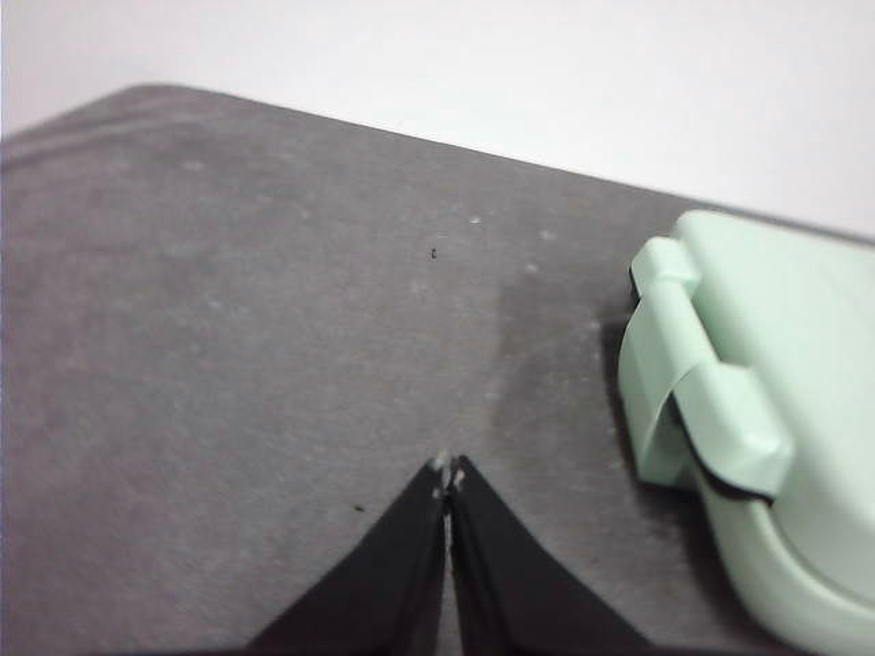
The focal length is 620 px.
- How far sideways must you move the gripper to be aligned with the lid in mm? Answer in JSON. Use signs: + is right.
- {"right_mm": 130}
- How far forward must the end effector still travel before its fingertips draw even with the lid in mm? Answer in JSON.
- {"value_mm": 146}
